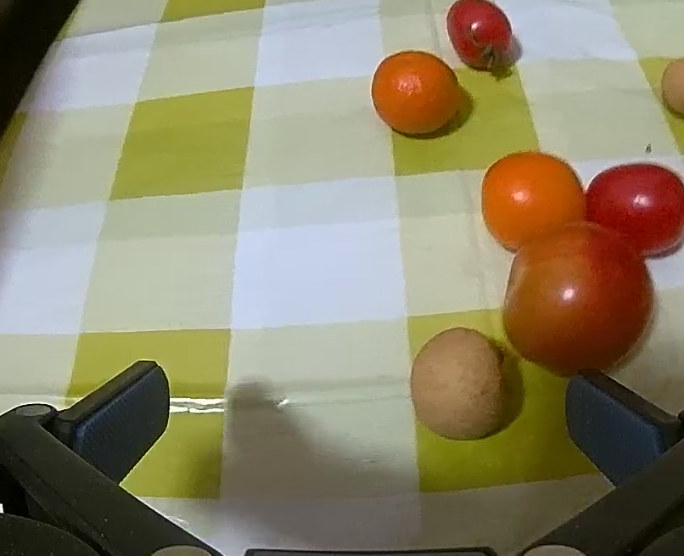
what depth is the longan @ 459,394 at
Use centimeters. approx. 15.9 centimeters
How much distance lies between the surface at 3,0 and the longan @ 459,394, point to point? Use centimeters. approx. 31.8 centimeters
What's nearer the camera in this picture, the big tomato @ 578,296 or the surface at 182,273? the big tomato @ 578,296
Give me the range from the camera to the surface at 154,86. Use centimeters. approx. 27.1 centimeters
